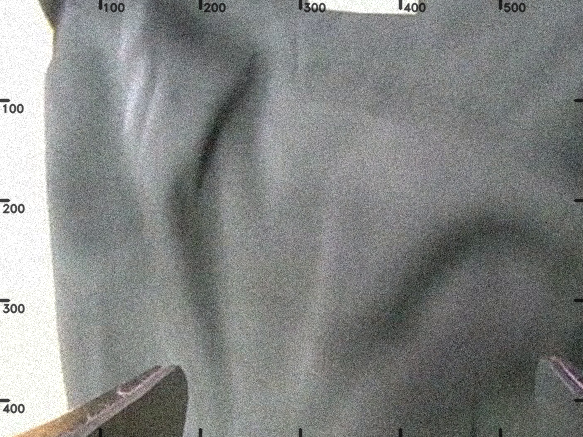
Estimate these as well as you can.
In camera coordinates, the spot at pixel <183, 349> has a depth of 0.233 m.
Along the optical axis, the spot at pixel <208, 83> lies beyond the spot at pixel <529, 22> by 0.062 m.
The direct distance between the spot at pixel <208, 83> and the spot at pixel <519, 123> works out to 0.101 m.
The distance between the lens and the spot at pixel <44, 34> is 0.264 m.
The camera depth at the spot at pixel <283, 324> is 0.208 m.
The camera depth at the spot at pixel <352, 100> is 0.186 m.
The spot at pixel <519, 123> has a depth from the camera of 0.157 m.
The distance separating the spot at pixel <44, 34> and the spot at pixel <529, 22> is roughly 0.184 m.
